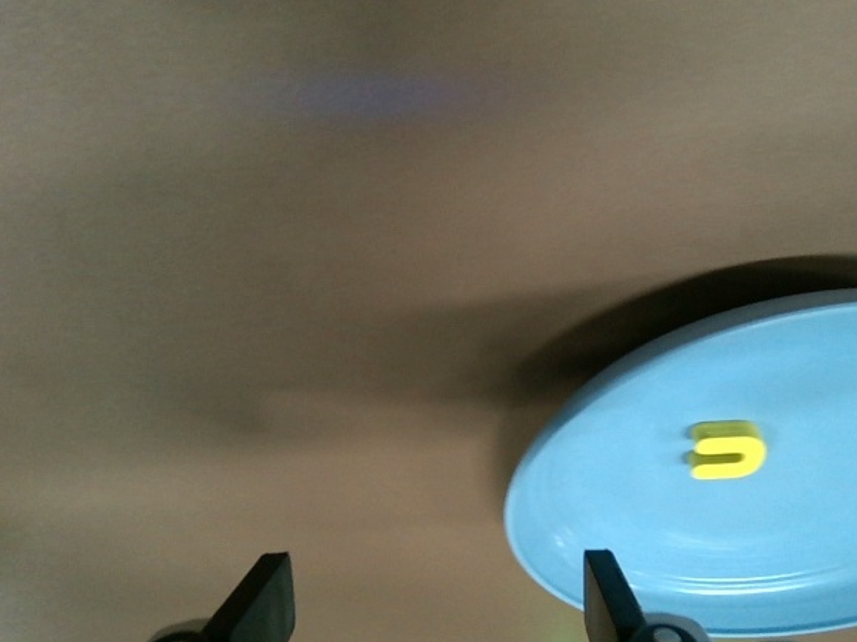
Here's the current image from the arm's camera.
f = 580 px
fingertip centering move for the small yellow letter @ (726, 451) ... right: 97 millimetres and up: 23 millimetres
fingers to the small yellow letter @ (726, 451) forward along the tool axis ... 36 millimetres
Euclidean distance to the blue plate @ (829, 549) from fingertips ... 181 millimetres
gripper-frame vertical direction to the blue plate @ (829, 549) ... down
